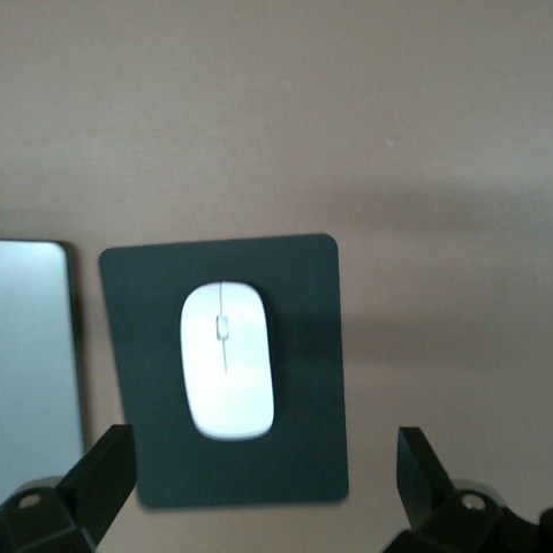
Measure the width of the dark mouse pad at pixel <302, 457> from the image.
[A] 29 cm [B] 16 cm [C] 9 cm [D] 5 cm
[B]
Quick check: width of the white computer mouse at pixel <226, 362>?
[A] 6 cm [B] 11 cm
[A]
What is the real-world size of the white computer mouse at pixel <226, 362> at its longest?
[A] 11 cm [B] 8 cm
[A]
